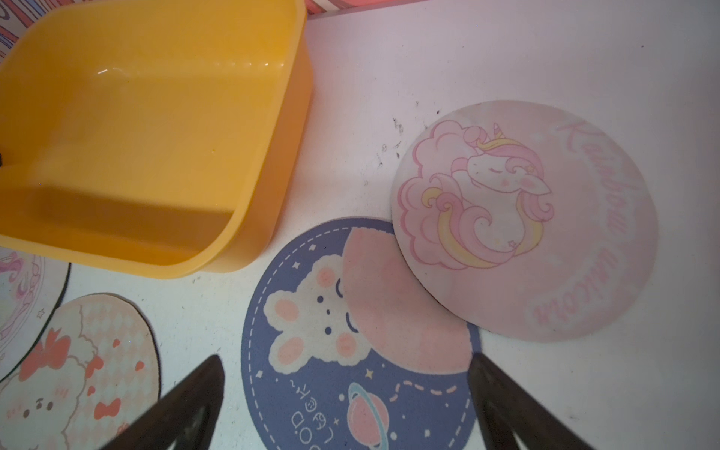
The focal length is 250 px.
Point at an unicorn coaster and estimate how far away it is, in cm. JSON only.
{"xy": [526, 219], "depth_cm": 19.2}
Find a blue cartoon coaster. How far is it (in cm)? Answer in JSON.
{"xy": [356, 352], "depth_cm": 18.5}
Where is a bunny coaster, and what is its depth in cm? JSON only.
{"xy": [83, 385], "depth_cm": 21.6}
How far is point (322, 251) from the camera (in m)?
0.214
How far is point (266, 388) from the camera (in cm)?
18.9
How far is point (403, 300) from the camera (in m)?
0.191
